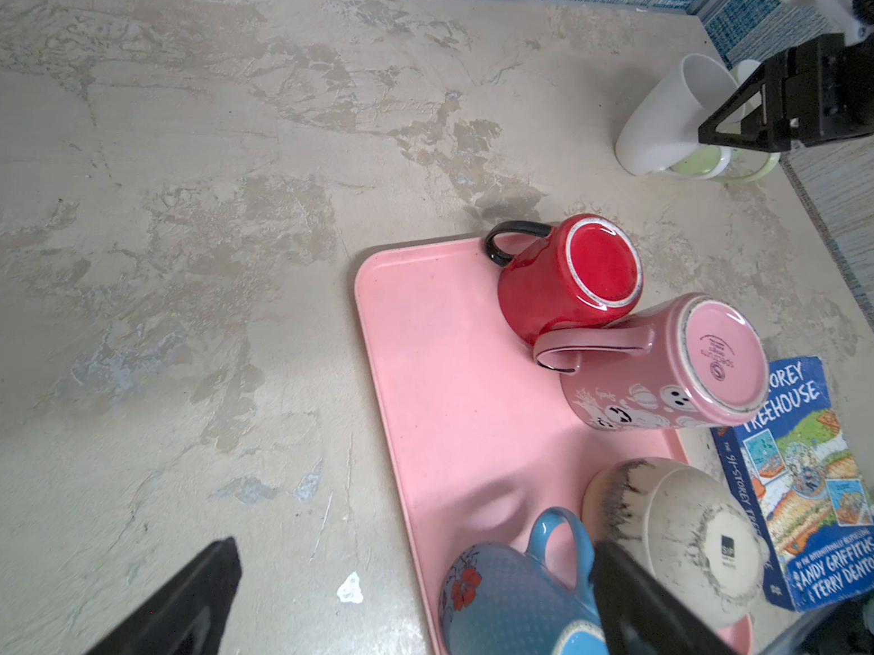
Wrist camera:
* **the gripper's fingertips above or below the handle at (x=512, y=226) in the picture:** below
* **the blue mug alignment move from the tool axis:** right 55 mm; down 148 mm
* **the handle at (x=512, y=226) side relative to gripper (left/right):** right
